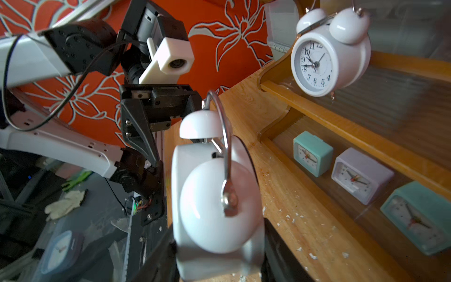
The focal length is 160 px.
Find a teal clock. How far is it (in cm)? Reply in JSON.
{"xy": [312, 152], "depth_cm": 27.5}
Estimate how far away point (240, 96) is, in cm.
61.8
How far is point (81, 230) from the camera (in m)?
0.54
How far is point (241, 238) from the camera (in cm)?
6.1
